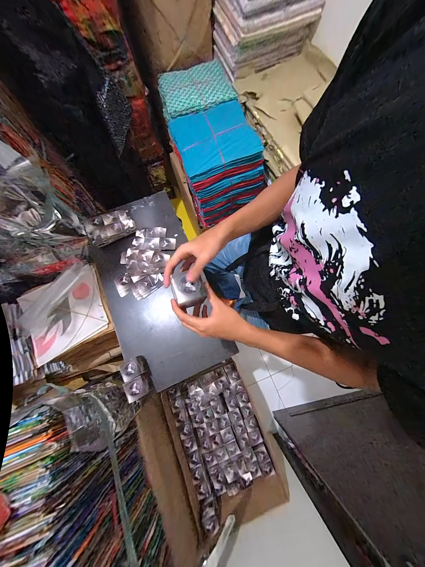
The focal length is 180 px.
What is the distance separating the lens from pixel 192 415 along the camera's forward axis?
94.5 cm

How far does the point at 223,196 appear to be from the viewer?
99.0 cm

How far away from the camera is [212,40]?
1027mm

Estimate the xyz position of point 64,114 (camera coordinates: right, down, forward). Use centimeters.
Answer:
(-65.9, -75.6, 82.3)

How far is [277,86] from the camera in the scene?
0.925 meters

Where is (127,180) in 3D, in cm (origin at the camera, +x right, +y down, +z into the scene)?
(-63.2, -76.6, 137.2)

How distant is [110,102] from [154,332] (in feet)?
3.389

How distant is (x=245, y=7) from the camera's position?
782 mm

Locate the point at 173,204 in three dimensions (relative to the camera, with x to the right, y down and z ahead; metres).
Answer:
(-0.347, -0.713, 1.663)

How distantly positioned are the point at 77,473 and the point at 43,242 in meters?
0.783

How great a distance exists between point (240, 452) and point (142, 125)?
1877mm

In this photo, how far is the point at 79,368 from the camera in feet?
3.327

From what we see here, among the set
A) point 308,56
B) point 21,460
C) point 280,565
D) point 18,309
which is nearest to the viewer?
point 21,460

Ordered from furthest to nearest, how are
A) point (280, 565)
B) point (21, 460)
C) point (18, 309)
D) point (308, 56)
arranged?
point (308, 56), point (18, 309), point (280, 565), point (21, 460)

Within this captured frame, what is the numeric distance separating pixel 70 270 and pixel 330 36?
1705 mm

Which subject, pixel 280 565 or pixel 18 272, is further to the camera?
pixel 18 272

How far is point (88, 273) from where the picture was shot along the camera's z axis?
89.2 centimetres

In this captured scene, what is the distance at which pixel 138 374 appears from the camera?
1.972 ft

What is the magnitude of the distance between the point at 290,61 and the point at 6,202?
1.471 metres

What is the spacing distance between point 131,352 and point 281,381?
44.28 inches

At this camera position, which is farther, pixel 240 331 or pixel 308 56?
pixel 308 56

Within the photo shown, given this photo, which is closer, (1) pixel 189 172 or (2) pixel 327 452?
(1) pixel 189 172

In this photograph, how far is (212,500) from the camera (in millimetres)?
808
